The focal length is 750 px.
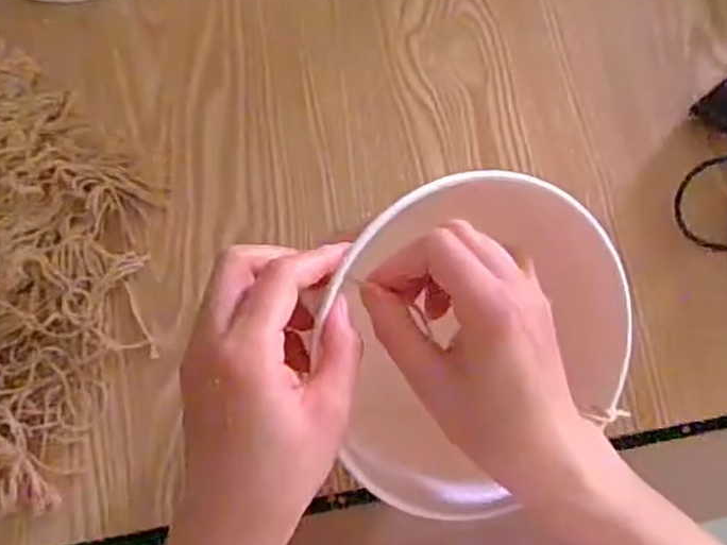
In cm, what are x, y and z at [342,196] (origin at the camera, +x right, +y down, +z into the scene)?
(-1.4, -5.3, 52.7)

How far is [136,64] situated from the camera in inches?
22.31

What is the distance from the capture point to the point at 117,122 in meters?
0.55

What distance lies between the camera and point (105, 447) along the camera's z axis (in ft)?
1.65

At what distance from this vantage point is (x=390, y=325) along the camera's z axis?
331mm

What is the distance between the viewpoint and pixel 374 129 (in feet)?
1.77

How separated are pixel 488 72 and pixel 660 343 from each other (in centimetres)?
22.8

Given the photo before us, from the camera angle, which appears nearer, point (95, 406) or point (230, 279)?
point (230, 279)

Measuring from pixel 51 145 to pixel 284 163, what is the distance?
158 mm

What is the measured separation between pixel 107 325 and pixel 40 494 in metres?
0.11

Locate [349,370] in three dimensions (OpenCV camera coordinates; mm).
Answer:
(-5, 41, 315)

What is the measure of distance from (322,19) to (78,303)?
26.8 cm

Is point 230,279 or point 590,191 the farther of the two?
point 590,191

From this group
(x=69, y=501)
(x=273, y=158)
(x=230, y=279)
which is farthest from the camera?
(x=273, y=158)

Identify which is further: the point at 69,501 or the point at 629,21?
the point at 629,21

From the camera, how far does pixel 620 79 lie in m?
0.53

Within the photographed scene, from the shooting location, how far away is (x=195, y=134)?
54.9cm

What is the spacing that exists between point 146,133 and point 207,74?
6.3 centimetres

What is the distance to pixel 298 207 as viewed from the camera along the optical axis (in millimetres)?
528

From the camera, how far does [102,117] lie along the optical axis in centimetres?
55.4

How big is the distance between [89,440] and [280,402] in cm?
25.9

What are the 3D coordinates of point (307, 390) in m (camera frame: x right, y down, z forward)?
(-0.022, 0.048, 0.308)

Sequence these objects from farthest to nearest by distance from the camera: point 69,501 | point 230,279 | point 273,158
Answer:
point 273,158
point 69,501
point 230,279
